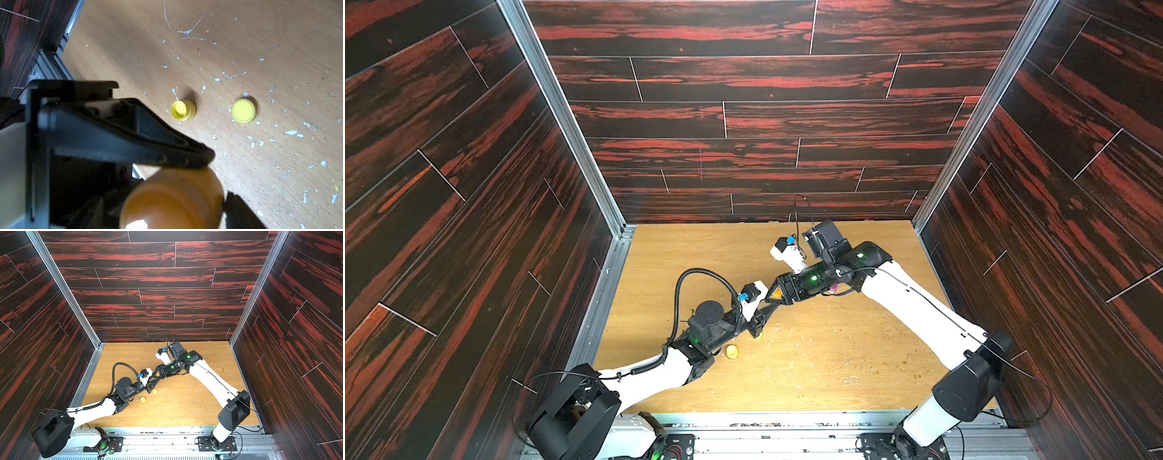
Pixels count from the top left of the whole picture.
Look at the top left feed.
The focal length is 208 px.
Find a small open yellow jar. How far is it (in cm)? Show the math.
Location: (183, 109)
Opposite edges: (170, 112), (196, 108)
Apparent size = √((196 - 170)² + (112 - 108)²) = 26 px
Actual size ≈ 4.4 cm
Depth = focal length · actual size / apparent size = 208 · 4.4 / 26 = 35.2 cm
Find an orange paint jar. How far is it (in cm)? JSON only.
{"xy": [171, 223], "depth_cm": 7.1}
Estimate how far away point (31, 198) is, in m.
0.116
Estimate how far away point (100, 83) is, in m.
0.139
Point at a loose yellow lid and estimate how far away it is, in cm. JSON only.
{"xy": [243, 111], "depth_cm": 30.1}
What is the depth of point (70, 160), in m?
0.116
